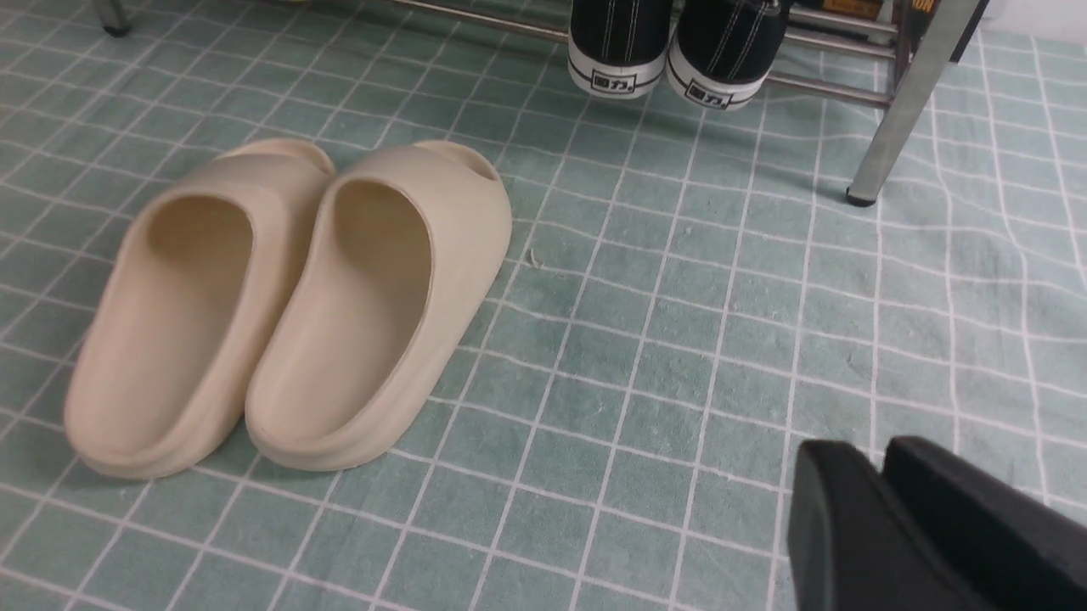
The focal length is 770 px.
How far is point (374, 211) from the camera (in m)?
0.487
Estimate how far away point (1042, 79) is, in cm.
68.9
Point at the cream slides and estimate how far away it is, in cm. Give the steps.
Location: (280, 295)
Endpoints: (99, 308), (475, 308)
Span in pixels = 475 − 99 = 376 px
Real span ≈ 21.6 cm
Depth = focal length × real span / span in pixels = 770 × 21.6 / 376 = 44.2 cm
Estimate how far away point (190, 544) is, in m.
0.403
